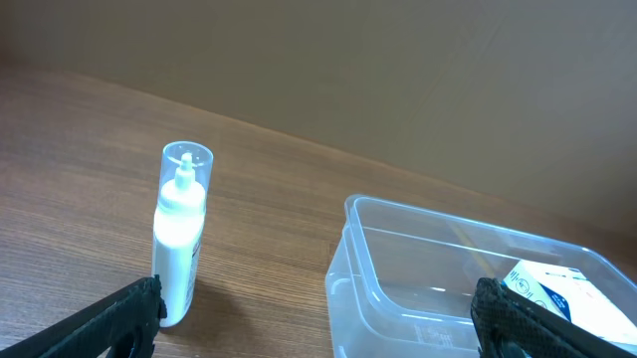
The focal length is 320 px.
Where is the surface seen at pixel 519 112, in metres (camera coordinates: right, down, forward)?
(0.368, -0.124, 0.591)

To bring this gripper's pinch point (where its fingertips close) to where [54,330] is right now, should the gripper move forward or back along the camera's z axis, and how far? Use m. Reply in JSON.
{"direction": "back", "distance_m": 0.033}

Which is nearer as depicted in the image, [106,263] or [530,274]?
[106,263]

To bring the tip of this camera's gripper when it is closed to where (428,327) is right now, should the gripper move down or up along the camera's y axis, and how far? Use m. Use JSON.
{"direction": "down", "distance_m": 0.060}

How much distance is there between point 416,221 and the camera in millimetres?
322

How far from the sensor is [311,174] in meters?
0.510

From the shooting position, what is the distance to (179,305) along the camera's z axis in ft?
0.760

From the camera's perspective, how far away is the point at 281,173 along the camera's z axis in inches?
19.01

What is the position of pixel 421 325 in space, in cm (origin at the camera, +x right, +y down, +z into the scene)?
(6.5, 9.2, 20.4)

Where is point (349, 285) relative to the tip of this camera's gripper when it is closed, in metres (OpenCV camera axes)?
(0.025, 0.051, 0.164)

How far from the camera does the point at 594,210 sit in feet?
2.343

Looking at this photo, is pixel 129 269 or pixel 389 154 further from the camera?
pixel 389 154

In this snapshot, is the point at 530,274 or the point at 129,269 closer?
the point at 129,269

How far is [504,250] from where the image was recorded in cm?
35.3

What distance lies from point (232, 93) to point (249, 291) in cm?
38.2

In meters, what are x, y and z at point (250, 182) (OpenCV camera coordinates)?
(-0.094, 0.003, 0.437)

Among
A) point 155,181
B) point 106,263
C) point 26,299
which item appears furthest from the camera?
point 155,181

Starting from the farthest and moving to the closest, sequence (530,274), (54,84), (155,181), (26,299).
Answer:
(54,84)
(155,181)
(530,274)
(26,299)

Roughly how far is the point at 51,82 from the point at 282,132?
0.366 meters

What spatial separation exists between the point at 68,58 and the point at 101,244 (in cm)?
41.7

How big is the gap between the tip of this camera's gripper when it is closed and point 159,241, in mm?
139

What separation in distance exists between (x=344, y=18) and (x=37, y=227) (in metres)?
0.468

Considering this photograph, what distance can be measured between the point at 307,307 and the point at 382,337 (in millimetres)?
100

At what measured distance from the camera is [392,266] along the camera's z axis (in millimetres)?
351

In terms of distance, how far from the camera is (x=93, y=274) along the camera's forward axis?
0.255 metres

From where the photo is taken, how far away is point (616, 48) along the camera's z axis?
533mm

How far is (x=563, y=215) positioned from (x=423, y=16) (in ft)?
1.827
